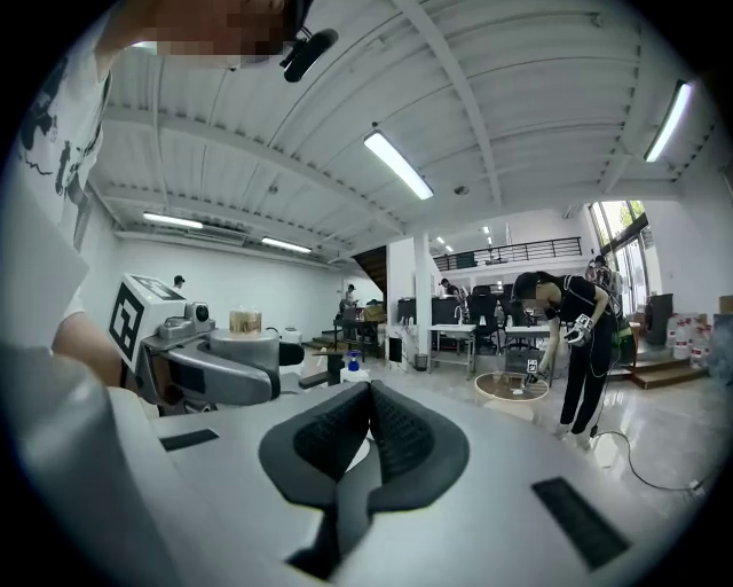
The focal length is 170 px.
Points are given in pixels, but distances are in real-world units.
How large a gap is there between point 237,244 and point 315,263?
2353mm

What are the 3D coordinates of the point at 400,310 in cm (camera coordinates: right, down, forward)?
(71.1, 39.8, 392.4)

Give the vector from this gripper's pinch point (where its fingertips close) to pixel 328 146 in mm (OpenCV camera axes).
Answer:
(-496, -1843, 1604)

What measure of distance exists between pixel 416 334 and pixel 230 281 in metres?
4.787

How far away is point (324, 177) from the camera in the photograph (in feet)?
7.209

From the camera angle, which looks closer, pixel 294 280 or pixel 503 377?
pixel 503 377

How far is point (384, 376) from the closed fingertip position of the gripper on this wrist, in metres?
3.142

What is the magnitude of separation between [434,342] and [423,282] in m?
1.237

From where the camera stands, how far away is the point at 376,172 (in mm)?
2205

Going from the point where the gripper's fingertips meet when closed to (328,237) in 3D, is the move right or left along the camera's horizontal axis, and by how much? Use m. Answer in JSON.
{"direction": "left", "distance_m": 0.959}

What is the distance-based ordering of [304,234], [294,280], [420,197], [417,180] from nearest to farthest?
[417,180] → [420,197] → [304,234] → [294,280]

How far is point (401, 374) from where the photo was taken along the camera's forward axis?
2930mm

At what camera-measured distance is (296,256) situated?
16.532ft

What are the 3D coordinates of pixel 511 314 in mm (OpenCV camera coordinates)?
(2310, 356, 2344)

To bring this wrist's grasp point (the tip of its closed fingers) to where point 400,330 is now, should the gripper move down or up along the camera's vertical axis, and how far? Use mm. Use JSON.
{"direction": "down", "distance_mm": 632}

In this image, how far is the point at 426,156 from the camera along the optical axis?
73.27 inches

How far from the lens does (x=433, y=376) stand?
8.903 feet

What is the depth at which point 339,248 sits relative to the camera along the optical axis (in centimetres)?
461.5

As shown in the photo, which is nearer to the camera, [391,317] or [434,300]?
[434,300]

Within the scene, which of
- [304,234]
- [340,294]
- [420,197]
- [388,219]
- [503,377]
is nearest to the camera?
[503,377]

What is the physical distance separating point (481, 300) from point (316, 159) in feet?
11.156

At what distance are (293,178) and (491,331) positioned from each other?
4131 millimetres

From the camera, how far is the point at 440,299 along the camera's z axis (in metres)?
3.362

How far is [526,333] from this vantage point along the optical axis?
6.482ft

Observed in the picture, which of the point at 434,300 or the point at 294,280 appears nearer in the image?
the point at 434,300

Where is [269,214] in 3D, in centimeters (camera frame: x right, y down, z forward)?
(-204.3, -159.7, 308.9)

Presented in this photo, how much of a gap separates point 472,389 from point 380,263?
3.827m
